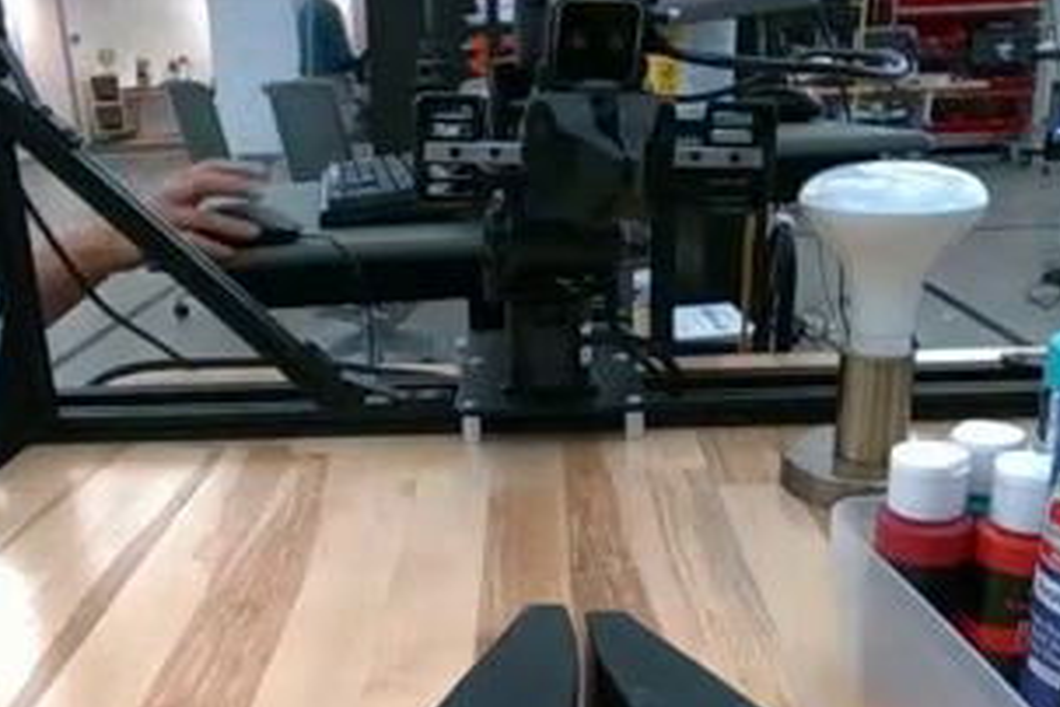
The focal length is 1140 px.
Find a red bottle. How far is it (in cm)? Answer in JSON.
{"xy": [928, 526], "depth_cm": 40.6}
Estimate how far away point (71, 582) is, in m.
0.57
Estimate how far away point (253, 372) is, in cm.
86.9
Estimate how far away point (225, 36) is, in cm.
433.6
